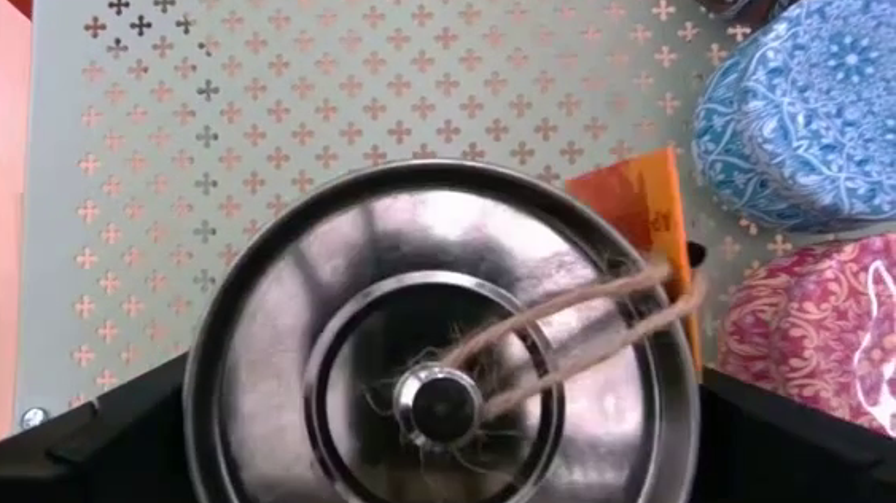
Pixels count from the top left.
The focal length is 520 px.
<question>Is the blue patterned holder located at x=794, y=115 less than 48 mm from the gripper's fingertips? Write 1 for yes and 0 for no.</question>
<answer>0</answer>
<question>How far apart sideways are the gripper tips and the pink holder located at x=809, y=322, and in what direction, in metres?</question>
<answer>0.091 m to the right</answer>
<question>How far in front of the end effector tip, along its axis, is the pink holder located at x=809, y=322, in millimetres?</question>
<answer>15 mm</answer>
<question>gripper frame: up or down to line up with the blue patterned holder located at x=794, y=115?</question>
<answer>up</answer>
